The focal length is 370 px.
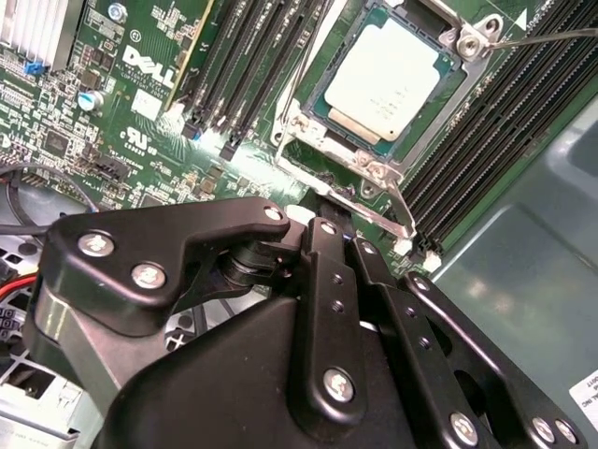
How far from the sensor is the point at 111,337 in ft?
0.219

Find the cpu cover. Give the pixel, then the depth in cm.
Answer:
(301, 121), 18.1 cm

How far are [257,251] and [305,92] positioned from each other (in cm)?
9.9

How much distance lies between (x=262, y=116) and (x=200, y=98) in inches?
1.22

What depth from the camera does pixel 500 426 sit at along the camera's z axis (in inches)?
3.46

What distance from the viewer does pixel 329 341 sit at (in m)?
0.073

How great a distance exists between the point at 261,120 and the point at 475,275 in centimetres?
13.7

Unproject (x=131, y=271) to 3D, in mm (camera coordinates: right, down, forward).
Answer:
(-31, 9, 69)

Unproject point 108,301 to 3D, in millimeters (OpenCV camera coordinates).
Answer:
(-33, 14, 65)

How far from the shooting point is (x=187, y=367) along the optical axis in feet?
0.199

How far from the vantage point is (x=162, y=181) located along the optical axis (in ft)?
0.677

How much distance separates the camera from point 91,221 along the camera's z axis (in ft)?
0.247

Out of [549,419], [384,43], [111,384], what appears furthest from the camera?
[384,43]

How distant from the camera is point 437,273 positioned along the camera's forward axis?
22.0 centimetres

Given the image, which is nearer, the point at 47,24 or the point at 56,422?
the point at 47,24

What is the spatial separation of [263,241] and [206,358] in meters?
0.051

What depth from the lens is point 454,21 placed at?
0.161 meters

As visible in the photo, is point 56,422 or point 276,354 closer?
point 276,354
